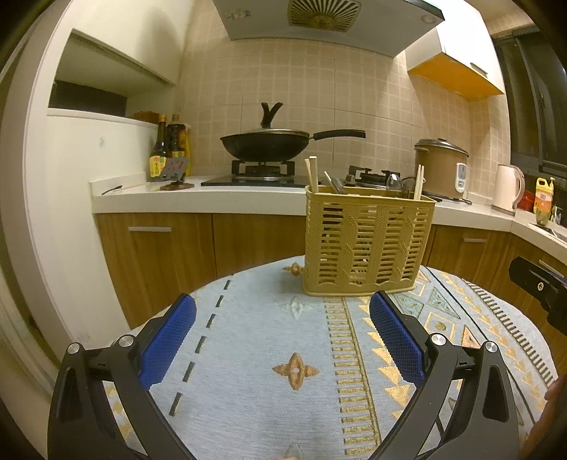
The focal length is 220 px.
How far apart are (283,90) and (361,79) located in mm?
417

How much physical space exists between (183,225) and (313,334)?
403 millimetres

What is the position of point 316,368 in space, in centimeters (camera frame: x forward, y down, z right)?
(18.4, 13.2, 3.2)

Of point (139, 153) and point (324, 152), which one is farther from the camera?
point (324, 152)

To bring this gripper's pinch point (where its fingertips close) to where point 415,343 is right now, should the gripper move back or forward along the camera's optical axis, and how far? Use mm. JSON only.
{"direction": "back", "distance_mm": 66}

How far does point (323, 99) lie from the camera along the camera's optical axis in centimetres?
90.7

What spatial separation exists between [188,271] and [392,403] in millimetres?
533

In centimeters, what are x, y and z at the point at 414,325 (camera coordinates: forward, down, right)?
(7.4, 3.8, 5.5)

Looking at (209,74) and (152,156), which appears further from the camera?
(209,74)

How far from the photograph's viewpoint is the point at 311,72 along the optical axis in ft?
2.81

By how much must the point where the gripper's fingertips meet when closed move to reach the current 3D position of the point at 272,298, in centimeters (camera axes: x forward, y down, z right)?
(16.7, 5.5, -1.5)

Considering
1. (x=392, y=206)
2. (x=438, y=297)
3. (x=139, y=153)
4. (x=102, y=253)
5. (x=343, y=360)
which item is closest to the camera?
(x=343, y=360)

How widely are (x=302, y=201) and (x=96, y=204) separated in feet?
1.91

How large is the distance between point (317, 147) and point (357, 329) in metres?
0.93

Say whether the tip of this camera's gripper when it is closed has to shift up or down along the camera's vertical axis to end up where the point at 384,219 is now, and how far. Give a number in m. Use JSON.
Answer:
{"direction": "up", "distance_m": 0.054}

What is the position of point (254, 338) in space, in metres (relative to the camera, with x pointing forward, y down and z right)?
(0.225, 0.117, -0.032)

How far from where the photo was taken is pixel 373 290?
0.30 m

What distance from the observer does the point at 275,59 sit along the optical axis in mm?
830

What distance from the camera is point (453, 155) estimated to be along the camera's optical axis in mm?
644

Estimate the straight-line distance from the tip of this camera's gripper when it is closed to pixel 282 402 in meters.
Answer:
0.11

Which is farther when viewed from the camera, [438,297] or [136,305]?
[136,305]

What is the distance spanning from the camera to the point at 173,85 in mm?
828

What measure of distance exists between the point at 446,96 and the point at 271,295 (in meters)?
1.50

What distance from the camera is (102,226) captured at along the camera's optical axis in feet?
1.59

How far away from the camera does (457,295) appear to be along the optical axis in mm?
268

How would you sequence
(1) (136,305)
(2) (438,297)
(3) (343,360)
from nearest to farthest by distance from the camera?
(3) (343,360)
(2) (438,297)
(1) (136,305)

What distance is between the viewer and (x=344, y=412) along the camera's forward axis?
13.4 centimetres
